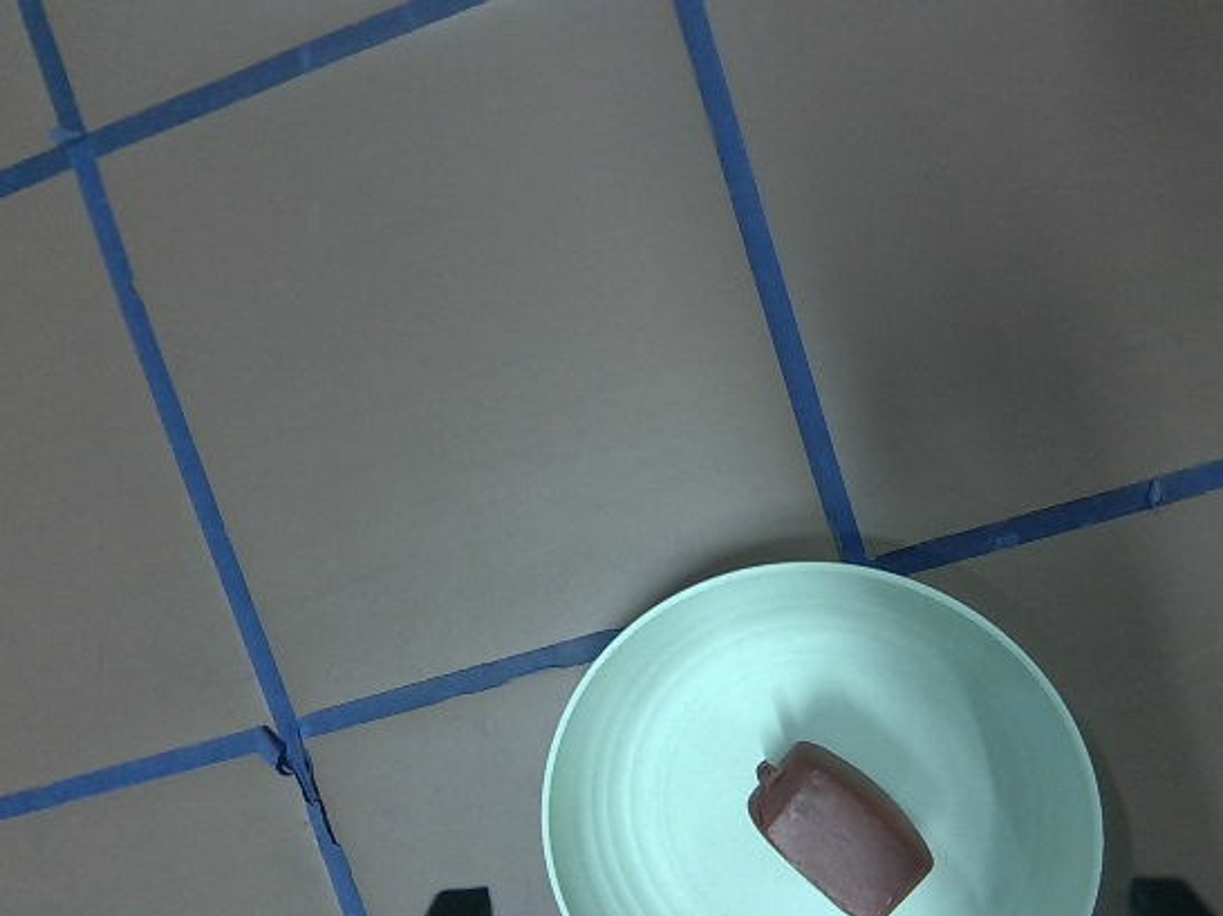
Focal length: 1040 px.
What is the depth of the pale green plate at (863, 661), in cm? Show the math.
Physical span: about 19.7 cm
Opposite edges: (545, 819), (1098, 819)
Apparent span = 1098 - 545 = 553 px
Depth = focal length * physical span / apparent span = 1040 * 19.7 / 553 = 37.0 cm
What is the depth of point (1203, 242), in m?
0.350
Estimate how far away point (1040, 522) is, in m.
0.370
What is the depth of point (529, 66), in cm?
37.3
